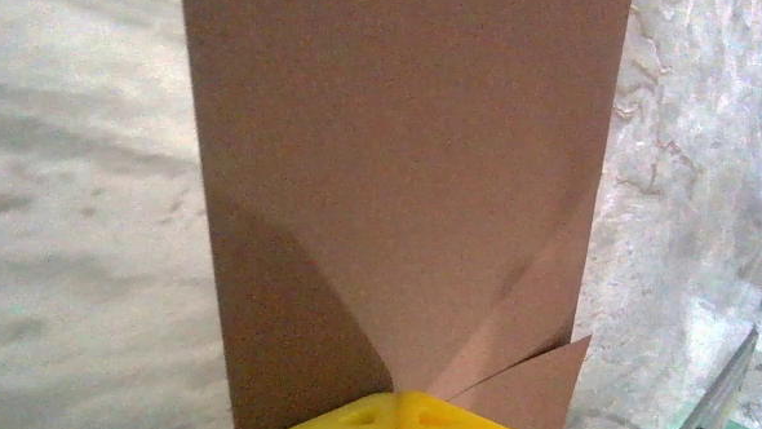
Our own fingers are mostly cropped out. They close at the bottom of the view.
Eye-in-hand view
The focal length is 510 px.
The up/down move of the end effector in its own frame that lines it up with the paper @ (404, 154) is 0.049 meters up.
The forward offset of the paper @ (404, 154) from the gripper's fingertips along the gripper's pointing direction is 0.007 meters.
